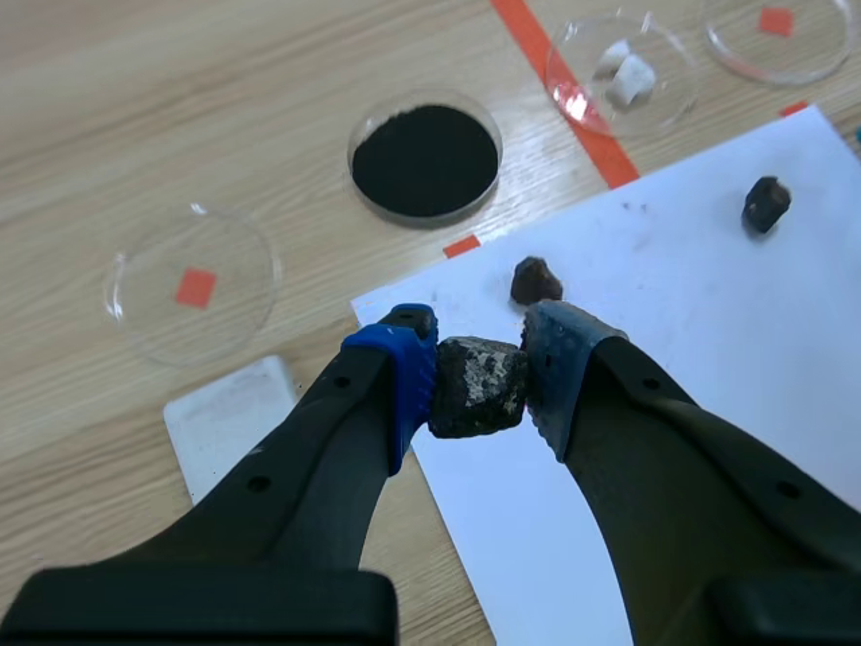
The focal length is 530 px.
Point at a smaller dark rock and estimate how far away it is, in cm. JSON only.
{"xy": [534, 281], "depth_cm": 26.1}
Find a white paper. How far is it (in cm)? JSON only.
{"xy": [698, 281], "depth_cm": 27.6}
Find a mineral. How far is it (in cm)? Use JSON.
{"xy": [475, 390], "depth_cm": 12.6}
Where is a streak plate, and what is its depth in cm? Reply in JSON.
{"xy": [233, 420], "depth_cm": 24.8}
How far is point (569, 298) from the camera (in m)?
0.275
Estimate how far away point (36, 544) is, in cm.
24.7
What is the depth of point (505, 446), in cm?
25.3
